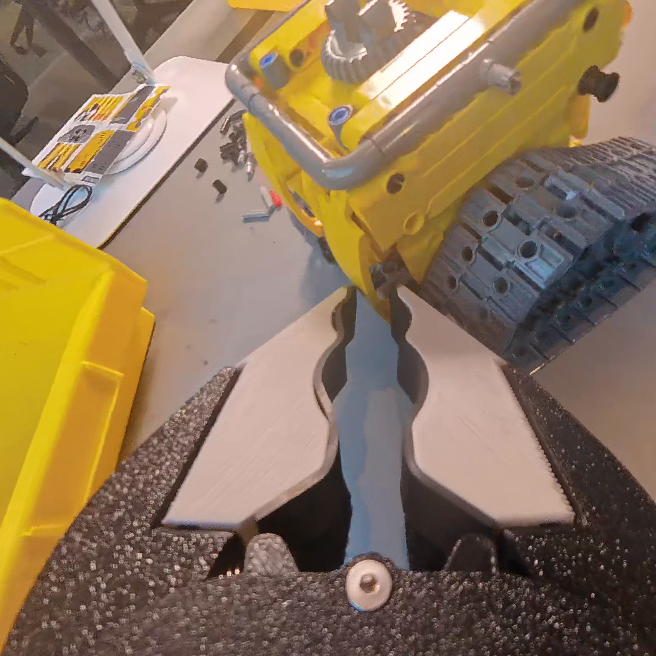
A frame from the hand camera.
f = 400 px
Say whether the point at column 79, row 55 is located less than 4000 millimeters from the camera that shot this. (yes/no)
Yes.

Judging from the image, how far is the point at column 278, row 91 from the point at column 79, row 55?
Approximately 2072 millimeters.

Distance of the point at column 24, row 261 from the lens?
Its depth is about 253 millimeters.

How far away from the viewer does the point at column 224, row 330 sit?
Close to 259 millimeters.

Does the point at column 108, row 184 or the point at column 278, row 91 sit farther from the camera?
The farther one is the point at column 108, row 184.

